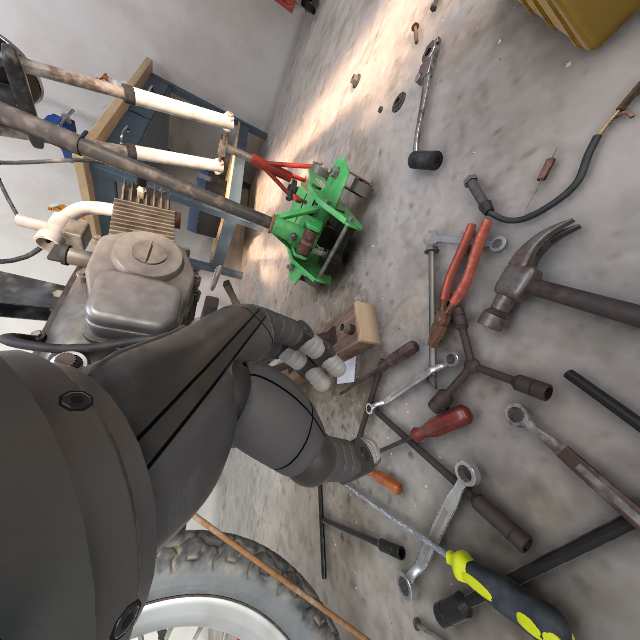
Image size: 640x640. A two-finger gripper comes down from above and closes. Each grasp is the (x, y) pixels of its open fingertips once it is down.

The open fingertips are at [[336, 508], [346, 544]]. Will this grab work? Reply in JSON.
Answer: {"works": true}

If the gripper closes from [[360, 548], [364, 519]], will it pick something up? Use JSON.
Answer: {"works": true}

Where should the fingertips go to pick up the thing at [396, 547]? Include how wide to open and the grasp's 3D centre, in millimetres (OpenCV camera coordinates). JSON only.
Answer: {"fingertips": [[354, 520], [356, 542]], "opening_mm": 31, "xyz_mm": [62, 369, 457]}

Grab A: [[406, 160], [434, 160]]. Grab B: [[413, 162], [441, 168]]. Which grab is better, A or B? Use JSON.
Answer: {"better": "B", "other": "finger_hits_object"}

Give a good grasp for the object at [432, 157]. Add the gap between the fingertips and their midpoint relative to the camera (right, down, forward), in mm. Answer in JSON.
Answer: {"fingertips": [[420, 177], [434, 149]], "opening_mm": 48, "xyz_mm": [191, -278, 466]}

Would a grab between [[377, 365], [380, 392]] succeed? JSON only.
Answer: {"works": true}

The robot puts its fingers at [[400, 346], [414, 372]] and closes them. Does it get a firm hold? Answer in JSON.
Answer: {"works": false, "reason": "off_balance"}

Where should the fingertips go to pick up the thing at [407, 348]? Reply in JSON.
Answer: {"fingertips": [[374, 367], [382, 388]]}

